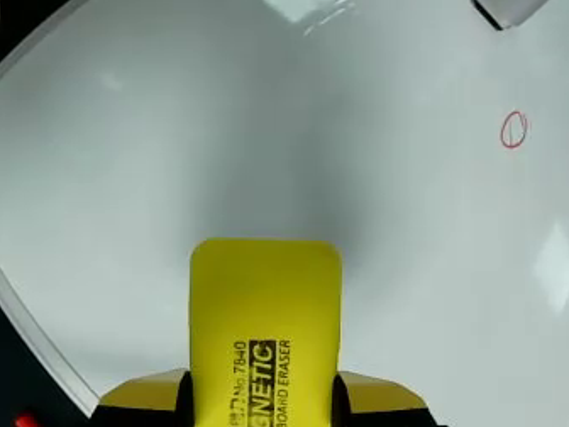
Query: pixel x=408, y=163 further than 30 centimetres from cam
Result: no
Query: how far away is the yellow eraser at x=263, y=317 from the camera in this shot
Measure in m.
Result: 0.096 metres
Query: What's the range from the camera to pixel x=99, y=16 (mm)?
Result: 211 millimetres
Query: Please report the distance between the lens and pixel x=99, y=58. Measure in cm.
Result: 20.6 centimetres
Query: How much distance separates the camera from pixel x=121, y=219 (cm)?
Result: 19.5 centimetres
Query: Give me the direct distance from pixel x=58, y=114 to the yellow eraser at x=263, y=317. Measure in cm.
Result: 20.2 centimetres
